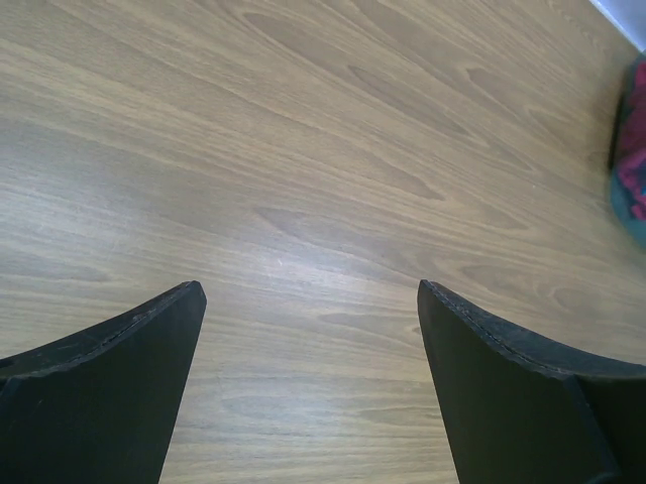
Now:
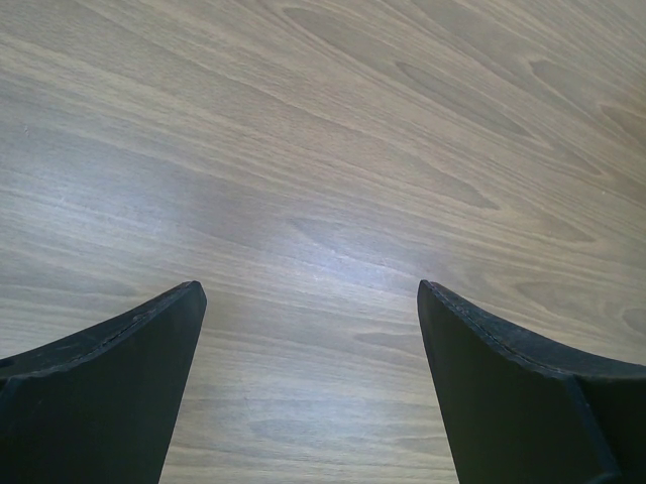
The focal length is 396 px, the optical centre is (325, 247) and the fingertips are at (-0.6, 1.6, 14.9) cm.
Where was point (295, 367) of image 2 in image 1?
[264, 347]
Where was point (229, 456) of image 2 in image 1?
[203, 432]
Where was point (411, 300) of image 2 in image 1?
[369, 284]
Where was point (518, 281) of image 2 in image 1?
[463, 265]
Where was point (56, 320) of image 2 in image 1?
[28, 305]
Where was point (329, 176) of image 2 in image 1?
[290, 169]
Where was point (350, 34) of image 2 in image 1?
[306, 39]
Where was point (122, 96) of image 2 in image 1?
[91, 90]
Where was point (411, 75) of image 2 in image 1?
[362, 78]
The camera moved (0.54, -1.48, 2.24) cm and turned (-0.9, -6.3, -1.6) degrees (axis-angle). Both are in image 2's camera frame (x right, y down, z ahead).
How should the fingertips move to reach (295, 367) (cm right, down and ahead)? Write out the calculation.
Match in image 1: (264, 347)
Lens distortion: small
Without the rotation = (264, 347) rotated by (0.9, 6.3, 1.6) degrees = (306, 338)
Parallax in y = 338 - 367 = -29 px
Pixels from centre = 338 - 247 = 91 px
Depth = (focal length * move down - pixels from centre * move ahead) / parallax = (396 * (-1.48) - 91 * 2.24) / (-29) = (-586.08 - 203.84) / (-29) = -789.92 / (-29) = 27.2 cm
Right of the camera = (x - centre x) * depth / focal length = (295 - 325) * 27.2 / 396 = -2.1 cm
Down from the camera = (y - centre y) * depth / focal length = (367 - 247) * 27.2 / 396 = 8.2 cm
From the fingertips = (right, down, depth) - fingertips = (-2.1, 8.2, 27.2) - (-0.6, 1.6, 14.9) = (-1.5, 6.6, 12.3) cm
Is that point where the fingertips would close? no
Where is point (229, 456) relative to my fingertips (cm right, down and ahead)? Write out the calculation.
Match in image 1: (203, 432)
Lens distortion: small
Without the rotation = (203, 432) rotated by (0.9, 6.3, 1.6) degrees = (245, 417)
Parallax in y = 417 - 456 = -39 px
Pixels from centre = 417 - 247 = 170 px
Depth = (focal length * move down - pixels from centre * move ahead) / parallax = (396 * (-1.48) - 170 * 2.24) / (-39) = (-586.08 - 380.8) / (-39) = -966.88 / (-39) = 24.8 cm
Right of the camera = (x - centre x) * depth / focal length = (229 - 325) * 24.8 / 396 = -6.0 cm
Down from the camera = (y - centre y) * depth / focal length = (456 - 247) * 24.8 / 396 = 13.1 cm
From the fingertips = (right, down, depth) - fingertips = (-6.0, 13.1, 24.8) - (-0.6, 1.6, 14.9) = (-5.4, 11.5, 9.9) cm
Is that point where the fingertips would close? no
